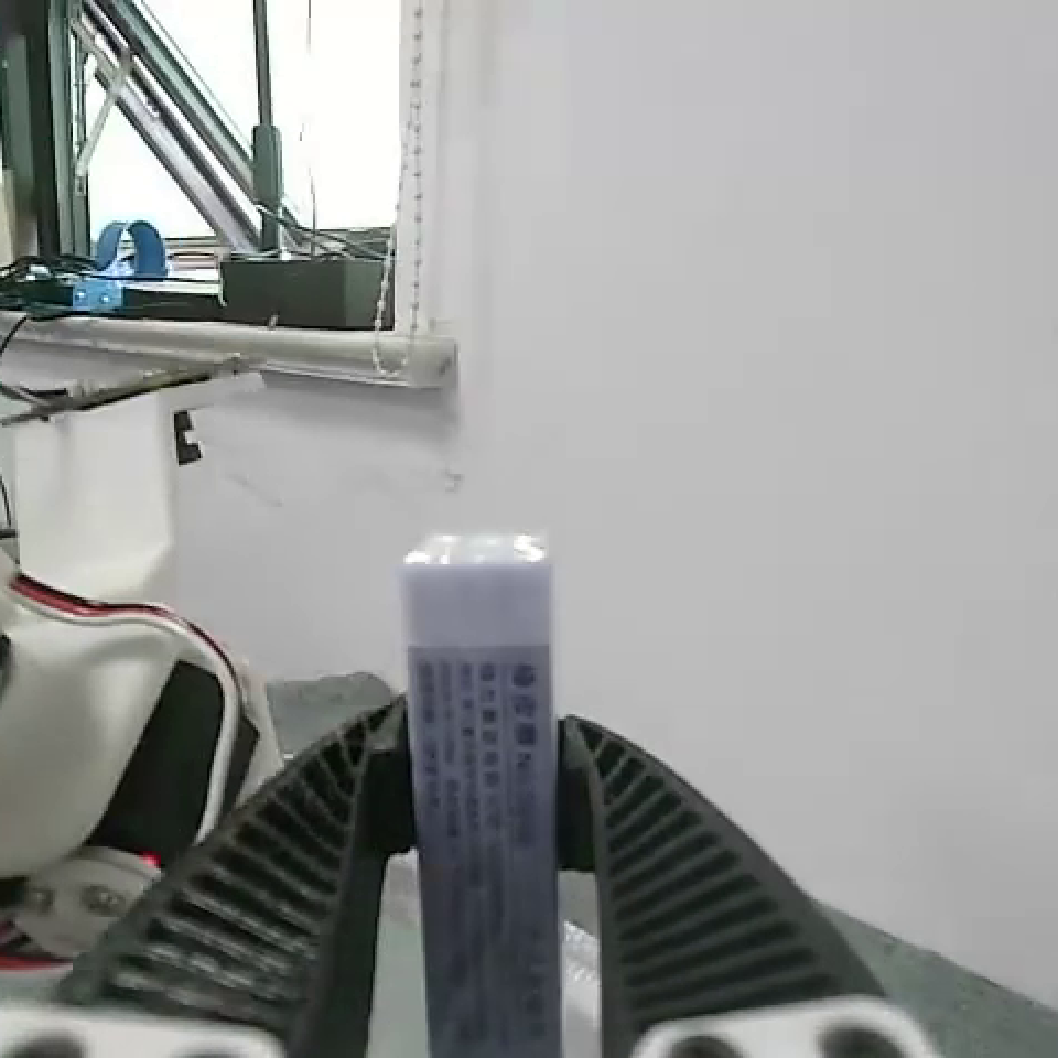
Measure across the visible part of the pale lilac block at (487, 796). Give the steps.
Physical size ≈ 1.6 cm
Opposite edges: (415, 799), (554, 794)
Size in the image = √((554 − 415)² + (799 − 794)²) = 139 px
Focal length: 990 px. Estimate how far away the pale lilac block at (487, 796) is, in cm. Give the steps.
Distance = focal length × physical size / size in the image = 990 × 1.6 / 139 = 11.4 cm
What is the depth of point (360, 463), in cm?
74.0
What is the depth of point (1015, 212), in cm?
41.8
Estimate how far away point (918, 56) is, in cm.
43.8
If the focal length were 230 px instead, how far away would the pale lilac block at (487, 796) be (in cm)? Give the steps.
Distance = focal length × physical size / size in the image = 230 × 1.6 / 139 = 2.6 cm
